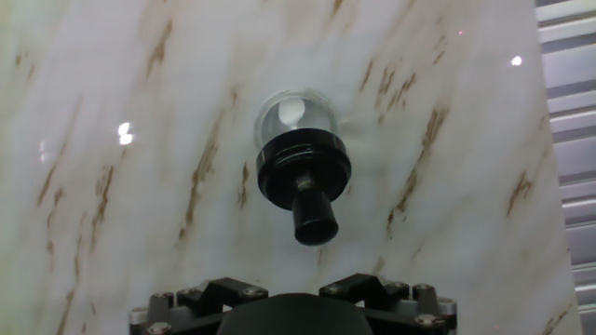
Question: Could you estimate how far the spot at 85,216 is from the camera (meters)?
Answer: 0.426 m

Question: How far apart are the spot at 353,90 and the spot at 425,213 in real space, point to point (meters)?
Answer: 0.132 m

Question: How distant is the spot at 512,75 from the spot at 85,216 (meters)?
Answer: 0.426 m

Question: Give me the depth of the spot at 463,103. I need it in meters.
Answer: 0.375 m

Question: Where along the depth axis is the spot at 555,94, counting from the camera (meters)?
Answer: 0.369 m

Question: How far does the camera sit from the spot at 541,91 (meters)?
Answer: 0.368 m

